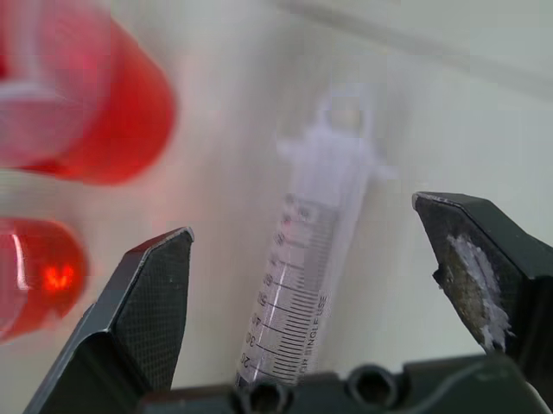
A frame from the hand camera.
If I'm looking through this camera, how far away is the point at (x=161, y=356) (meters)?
Around 0.072 meters.
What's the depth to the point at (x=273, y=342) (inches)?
Roughly 5.0 inches from the viewpoint.
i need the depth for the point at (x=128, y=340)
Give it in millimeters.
Looks like 63 millimeters.
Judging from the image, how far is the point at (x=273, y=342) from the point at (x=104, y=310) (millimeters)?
Roughly 79 millimeters in a straight line.
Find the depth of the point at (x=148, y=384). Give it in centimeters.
That's 6.5 centimeters.
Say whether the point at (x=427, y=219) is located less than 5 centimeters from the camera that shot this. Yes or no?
No.
